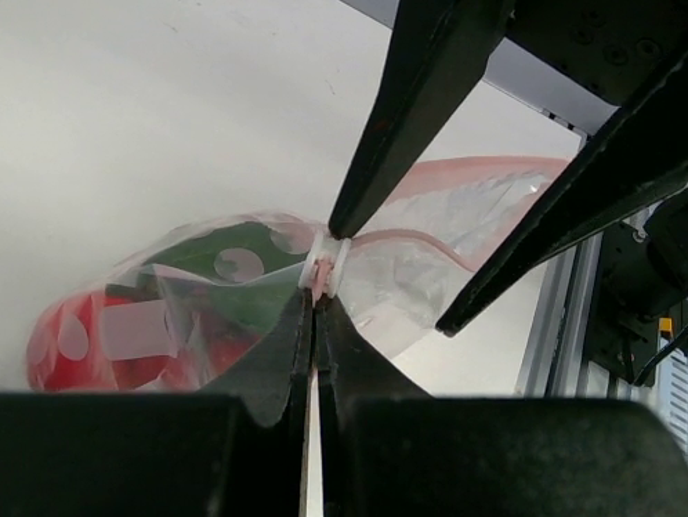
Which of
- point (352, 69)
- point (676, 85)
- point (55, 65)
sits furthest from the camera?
point (352, 69)

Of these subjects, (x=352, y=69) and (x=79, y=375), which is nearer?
(x=79, y=375)

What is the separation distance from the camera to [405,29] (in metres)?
0.115

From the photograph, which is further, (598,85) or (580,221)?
(598,85)

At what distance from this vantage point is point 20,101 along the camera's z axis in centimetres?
47.2

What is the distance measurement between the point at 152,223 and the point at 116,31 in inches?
9.95

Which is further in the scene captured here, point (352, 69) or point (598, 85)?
point (352, 69)

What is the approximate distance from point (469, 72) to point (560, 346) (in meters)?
0.444

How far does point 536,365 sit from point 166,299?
0.354m

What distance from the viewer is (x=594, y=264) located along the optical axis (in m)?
0.584

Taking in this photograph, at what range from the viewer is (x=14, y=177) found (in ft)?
1.415

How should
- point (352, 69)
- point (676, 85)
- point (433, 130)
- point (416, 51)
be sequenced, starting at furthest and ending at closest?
point (352, 69) > point (433, 130) > point (416, 51) > point (676, 85)

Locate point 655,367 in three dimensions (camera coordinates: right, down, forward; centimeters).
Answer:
(30.0, 10.4, 53.1)

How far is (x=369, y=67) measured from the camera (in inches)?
25.87

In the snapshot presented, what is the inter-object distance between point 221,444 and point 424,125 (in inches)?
4.57

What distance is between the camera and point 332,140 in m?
0.569

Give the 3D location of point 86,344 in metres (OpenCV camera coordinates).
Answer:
(-0.144, 0.048, 0.296)

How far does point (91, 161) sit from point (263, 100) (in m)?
0.192

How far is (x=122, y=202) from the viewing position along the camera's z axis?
451 mm

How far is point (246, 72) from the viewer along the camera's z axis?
585mm

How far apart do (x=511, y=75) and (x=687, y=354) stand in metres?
0.428

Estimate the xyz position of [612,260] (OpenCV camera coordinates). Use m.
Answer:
(0.287, 0.002, 0.584)

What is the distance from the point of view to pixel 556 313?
541 millimetres
